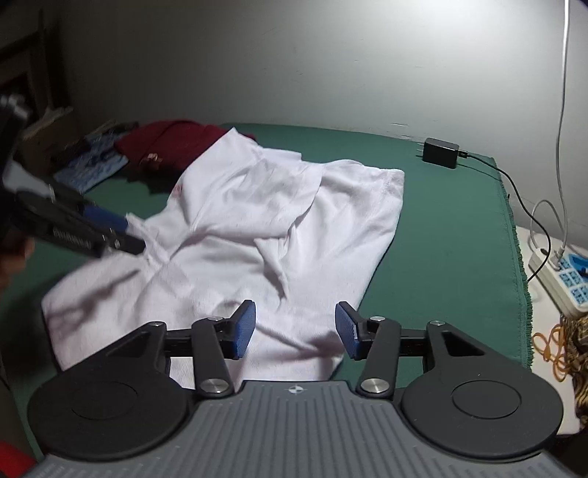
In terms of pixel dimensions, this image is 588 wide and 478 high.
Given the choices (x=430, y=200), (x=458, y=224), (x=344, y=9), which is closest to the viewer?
(x=458, y=224)

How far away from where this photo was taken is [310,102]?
0.642m

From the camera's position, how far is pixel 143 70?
850 millimetres

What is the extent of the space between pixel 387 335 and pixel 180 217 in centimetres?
29.7

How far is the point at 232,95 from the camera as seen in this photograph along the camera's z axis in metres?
0.740

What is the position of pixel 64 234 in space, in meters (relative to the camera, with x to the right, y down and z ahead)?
(-0.170, 0.002, 0.143)

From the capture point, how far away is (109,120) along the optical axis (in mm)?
1127

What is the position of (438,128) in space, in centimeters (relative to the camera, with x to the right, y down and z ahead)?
(32.8, -23.6, 51.9)

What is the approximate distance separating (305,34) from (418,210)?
53.0 cm

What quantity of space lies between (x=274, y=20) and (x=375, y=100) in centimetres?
34.7

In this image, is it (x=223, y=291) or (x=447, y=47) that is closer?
(x=223, y=291)

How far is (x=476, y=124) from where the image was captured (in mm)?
464

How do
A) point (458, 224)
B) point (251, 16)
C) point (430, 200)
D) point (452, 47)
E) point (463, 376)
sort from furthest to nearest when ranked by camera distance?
point (251, 16) > point (452, 47) > point (430, 200) > point (458, 224) > point (463, 376)

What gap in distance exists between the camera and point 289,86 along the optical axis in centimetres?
64.4

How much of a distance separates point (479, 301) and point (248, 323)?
0.698 feet

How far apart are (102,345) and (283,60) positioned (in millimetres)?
715

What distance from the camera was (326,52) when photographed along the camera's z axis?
21.44 inches

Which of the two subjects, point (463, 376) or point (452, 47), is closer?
point (463, 376)

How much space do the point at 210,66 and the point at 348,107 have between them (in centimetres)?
47.6

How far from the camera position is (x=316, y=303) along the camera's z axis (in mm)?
210

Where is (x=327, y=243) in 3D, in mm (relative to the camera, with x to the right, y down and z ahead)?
(32, 12, 268)

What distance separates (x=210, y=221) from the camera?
0.978 feet

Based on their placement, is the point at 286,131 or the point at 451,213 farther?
the point at 286,131
